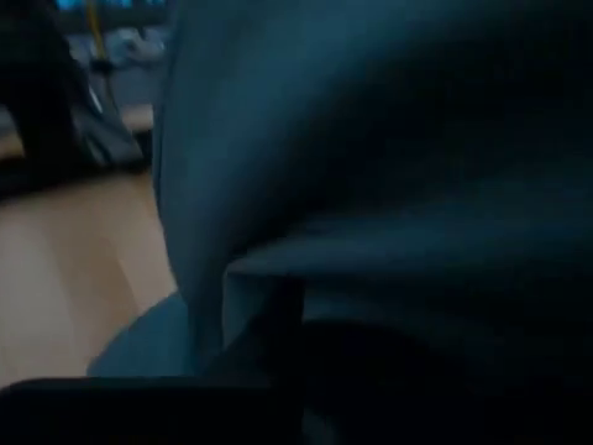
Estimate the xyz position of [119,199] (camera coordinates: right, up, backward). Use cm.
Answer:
(-17.3, 2.2, -38.1)

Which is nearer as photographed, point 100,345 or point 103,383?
point 103,383

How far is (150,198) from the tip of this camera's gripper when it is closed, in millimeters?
313

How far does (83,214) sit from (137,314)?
14.7 centimetres

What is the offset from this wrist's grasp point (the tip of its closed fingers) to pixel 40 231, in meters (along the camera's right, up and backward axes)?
(-0.230, 0.011, -0.229)

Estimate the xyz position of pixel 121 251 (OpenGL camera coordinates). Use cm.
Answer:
(-14.3, -2.4, -32.0)

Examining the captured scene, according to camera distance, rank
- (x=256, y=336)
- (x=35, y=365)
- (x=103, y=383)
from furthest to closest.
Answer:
1. (x=35, y=365)
2. (x=256, y=336)
3. (x=103, y=383)

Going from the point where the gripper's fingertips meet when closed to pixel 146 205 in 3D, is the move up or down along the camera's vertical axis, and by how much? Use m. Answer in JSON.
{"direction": "up", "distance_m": 0.035}

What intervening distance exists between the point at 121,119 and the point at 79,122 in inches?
2.52

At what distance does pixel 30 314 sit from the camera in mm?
263

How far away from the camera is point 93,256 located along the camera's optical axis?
1.028 ft

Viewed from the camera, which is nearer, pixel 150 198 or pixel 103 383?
pixel 103 383

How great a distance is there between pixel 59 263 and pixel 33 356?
88mm

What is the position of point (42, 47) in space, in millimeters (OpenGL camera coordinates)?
(-221, 152, -333)

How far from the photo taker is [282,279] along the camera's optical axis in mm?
98

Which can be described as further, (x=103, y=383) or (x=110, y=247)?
(x=110, y=247)

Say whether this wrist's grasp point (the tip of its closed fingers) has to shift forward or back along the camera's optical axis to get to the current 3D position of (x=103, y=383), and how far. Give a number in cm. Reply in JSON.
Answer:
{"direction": "back", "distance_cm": 7.5}

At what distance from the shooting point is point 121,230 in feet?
1.12

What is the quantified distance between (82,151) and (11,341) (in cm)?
22.3

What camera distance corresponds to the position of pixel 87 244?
32.6 centimetres

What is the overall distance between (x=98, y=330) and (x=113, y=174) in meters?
0.21

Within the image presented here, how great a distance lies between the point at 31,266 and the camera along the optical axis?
302mm

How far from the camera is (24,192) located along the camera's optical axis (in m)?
0.39

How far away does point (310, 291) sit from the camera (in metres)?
0.10

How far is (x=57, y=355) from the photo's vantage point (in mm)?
239

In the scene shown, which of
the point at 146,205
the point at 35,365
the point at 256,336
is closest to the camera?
the point at 256,336

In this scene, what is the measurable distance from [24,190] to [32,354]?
21.7cm
